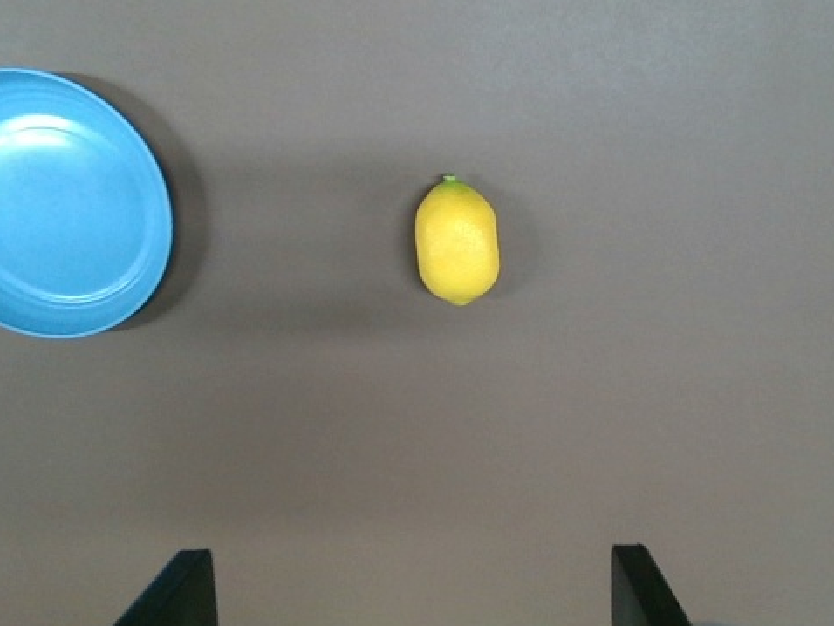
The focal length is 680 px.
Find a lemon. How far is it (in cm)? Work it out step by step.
Location: (456, 241)
Edge pixels: (457, 178), (457, 304)
Size in the image = 304 - 178 = 126 px
Physical size ≈ 9.0 cm
Distance from the camera = focal length × physical size / size in the image = 680 × 9.0 / 126 = 48.6 cm
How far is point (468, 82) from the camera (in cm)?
48.4
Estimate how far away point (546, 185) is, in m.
0.505
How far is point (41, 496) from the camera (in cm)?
59.6
